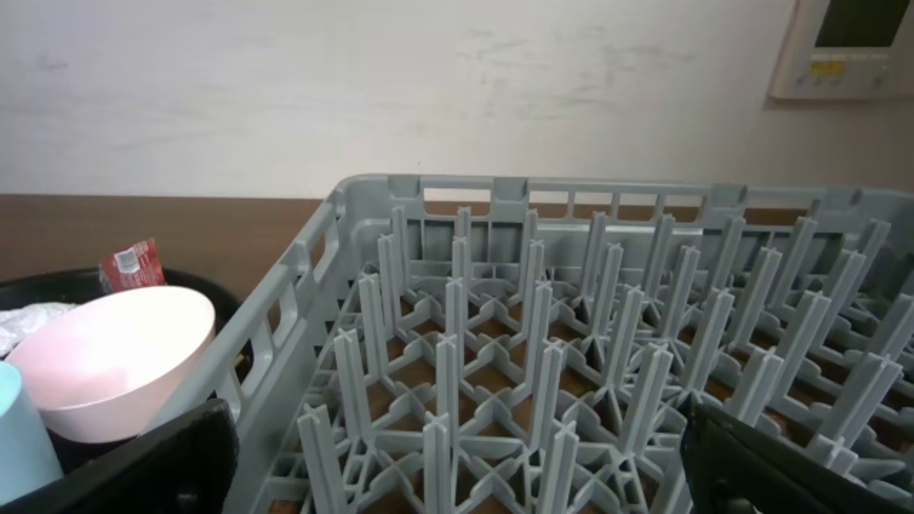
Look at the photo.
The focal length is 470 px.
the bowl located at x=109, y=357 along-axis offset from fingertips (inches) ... 8.0
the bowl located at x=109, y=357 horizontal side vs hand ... left
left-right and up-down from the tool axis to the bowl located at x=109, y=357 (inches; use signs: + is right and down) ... -10.1, 5.5
